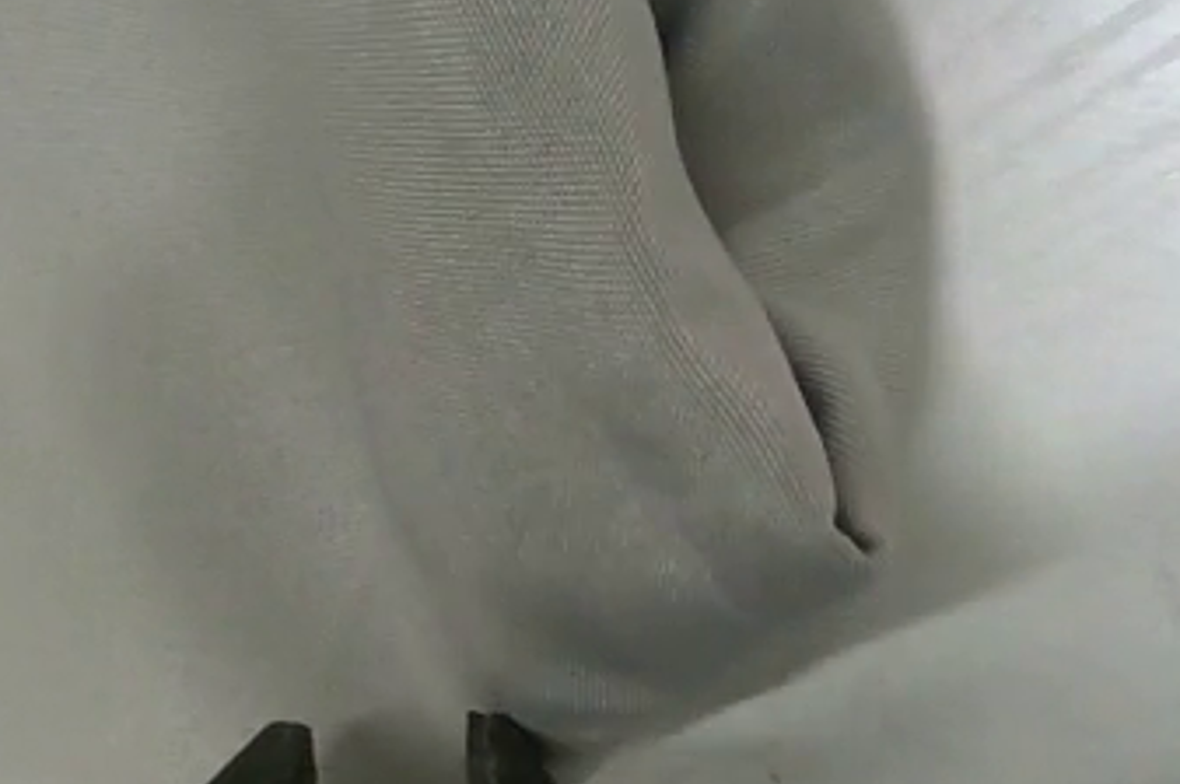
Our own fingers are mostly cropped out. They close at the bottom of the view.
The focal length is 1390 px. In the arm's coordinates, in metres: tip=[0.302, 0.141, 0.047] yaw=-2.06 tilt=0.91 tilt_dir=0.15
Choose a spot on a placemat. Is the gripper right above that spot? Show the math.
Placemat: pixel (12, 176)
Going straight down, the gripper lands at: (457, 721)
Error right in the image ≈ -0.078 m
Error up in the image ≈ 0.066 m
Image right, in the arm's axes = (cos(yaw), sin(yaw)) = (cos(-2.06), sin(-2.06)) = (-0.470, -0.883)
Image up, in the arm's axes = (-sin(yaw), cos(yaw)) = (0.883, -0.470)
Move = error right · image right + error up · image up = -0.078 · (-0.470, -0.883) + 0.066 · (0.883, -0.470) = (0.095, 0.038) m
Target = tip + move = (0.302, 0.141) + (0.095, 0.038) = (0.397, 0.179) m
Distance to move = √(0.095² + 0.038²) = 0.102 m
Lined up (within 0.02 m)? 0.102 ≥ 0.02, so no
